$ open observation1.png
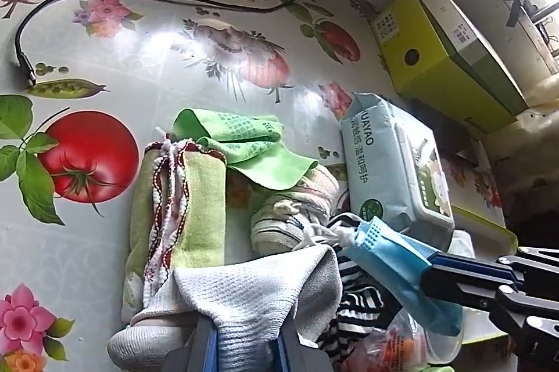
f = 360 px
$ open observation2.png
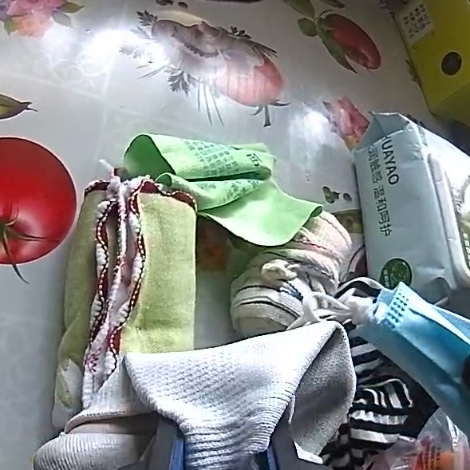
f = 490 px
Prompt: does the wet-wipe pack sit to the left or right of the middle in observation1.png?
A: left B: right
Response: B: right

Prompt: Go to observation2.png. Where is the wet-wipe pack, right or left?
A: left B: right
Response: B: right

